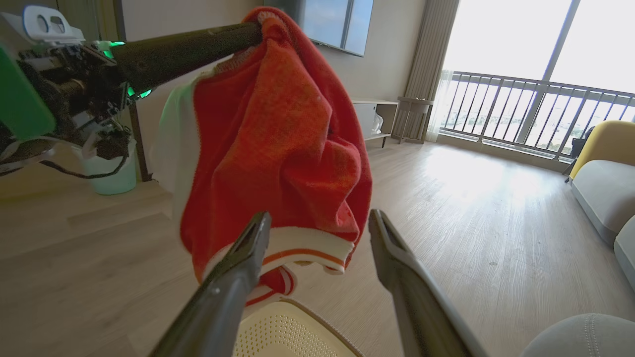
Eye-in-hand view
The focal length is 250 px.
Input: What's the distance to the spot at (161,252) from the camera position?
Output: 2.7 ft.
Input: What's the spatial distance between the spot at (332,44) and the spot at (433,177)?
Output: 4.1 ft.
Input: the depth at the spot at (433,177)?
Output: 5.9 ft.
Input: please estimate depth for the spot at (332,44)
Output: 6.1 ft.
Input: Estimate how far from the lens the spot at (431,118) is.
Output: 9.4 ft.
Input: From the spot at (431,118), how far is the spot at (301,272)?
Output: 8.8 ft.
